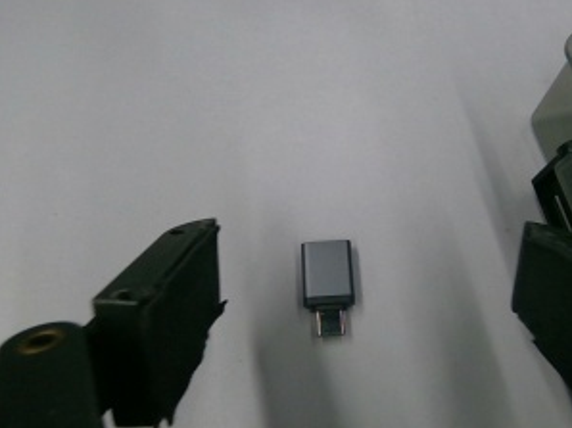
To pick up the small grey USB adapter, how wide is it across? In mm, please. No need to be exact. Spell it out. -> Fourteen millimetres.
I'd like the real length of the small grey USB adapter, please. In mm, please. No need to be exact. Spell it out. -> Twenty-six millimetres.
